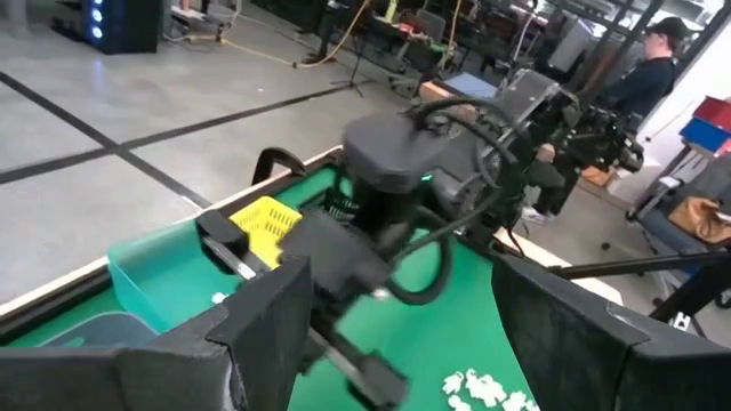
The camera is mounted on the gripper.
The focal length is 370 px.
by how far is the teal plastic bin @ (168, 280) above or below the gripper axis in the wrist cam image
Tell me briefly.
A correction of 18.3 centimetres down.

